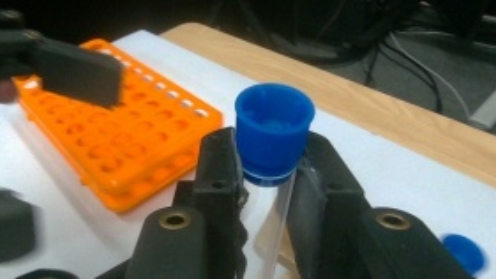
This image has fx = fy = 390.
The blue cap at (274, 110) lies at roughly 2.9 inches from the camera.
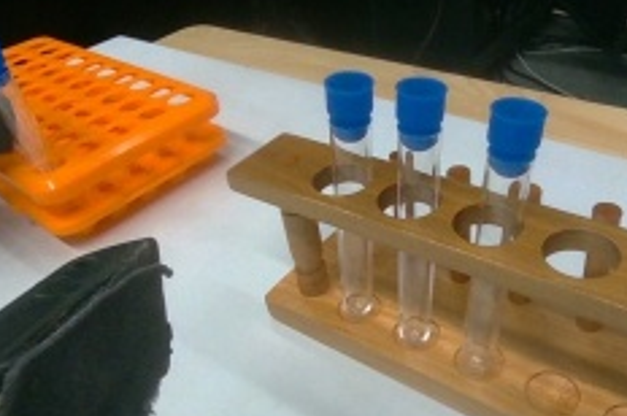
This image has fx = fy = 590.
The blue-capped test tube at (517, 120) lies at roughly 6.3 inches from the camera.
